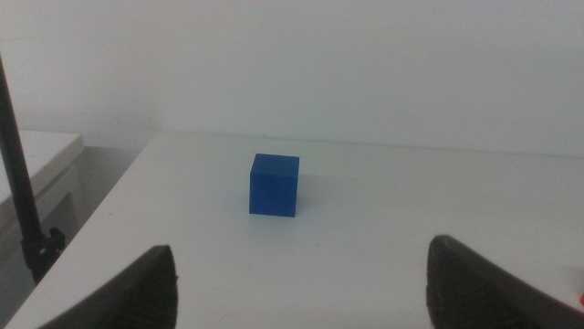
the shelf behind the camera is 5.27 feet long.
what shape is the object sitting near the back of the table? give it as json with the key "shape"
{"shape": "cube"}
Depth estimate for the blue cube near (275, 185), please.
~44.2 cm
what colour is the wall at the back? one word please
white
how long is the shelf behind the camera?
the shelf behind the camera is 5.27 feet long.
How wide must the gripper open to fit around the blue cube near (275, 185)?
~5.0 cm
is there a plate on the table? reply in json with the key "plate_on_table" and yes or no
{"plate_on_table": "no"}
